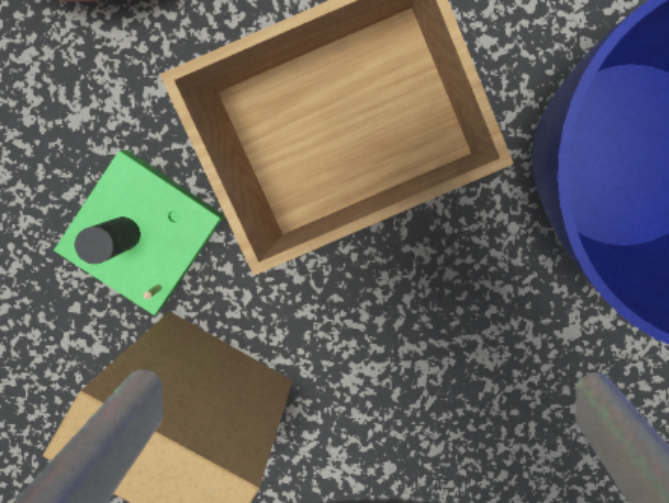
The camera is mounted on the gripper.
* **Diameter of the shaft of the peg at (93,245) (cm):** 2.0
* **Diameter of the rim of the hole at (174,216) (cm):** 0.7
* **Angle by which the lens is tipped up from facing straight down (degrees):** 12
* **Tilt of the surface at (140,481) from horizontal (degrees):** 0
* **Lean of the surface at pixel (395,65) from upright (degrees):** 90
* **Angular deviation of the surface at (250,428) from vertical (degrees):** 0
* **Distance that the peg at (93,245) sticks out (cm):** 3.9
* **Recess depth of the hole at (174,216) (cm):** 0.4
